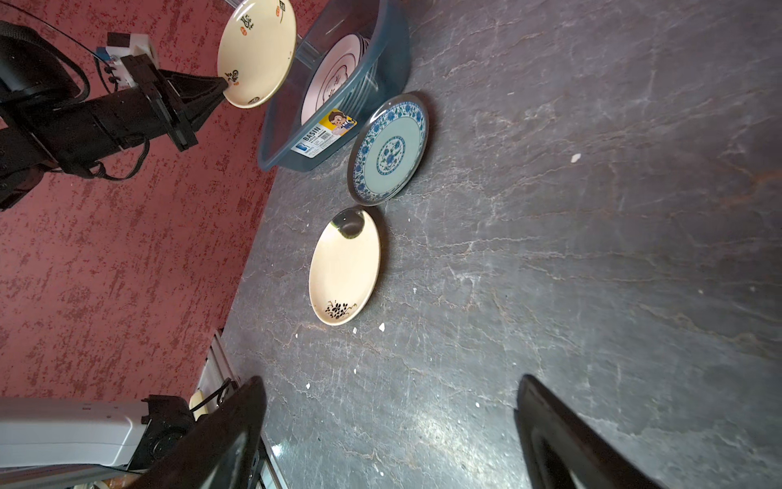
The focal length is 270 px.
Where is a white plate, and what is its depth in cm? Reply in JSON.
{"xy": [340, 62], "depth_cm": 49.4}
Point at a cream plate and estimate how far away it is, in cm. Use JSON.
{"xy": [346, 258], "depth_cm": 39.1}
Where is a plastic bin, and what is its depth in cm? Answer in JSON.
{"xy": [376, 82], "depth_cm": 37.7}
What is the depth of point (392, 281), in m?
0.324
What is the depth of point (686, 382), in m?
0.150
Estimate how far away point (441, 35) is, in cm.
37.7
